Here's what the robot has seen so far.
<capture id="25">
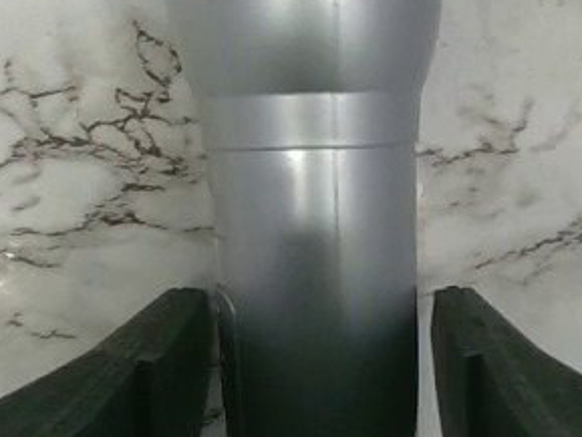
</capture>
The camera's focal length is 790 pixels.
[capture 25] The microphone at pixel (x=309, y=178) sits 4.8 inches from the camera.
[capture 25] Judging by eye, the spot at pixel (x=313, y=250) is 4.8 inches from the camera.
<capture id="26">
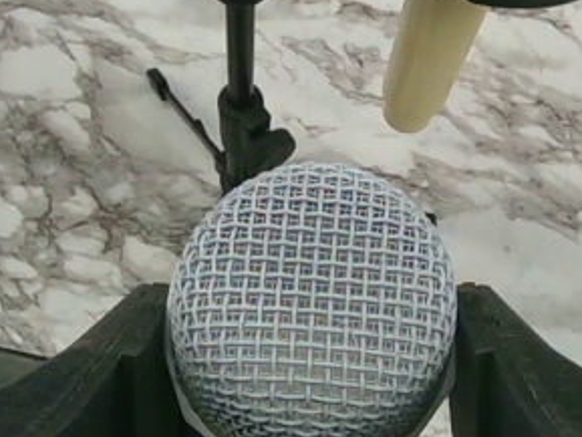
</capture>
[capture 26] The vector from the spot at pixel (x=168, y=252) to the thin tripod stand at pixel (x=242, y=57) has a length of 7.9 inches.
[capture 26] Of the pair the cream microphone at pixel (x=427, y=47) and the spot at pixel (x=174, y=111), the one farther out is the spot at pixel (x=174, y=111).
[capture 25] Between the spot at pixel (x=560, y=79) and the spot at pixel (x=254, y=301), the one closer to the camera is the spot at pixel (x=254, y=301).
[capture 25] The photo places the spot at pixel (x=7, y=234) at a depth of 5.9 inches.
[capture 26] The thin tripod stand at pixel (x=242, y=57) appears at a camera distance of 11.5 inches.
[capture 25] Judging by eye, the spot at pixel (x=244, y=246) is 5.0 inches from the camera.
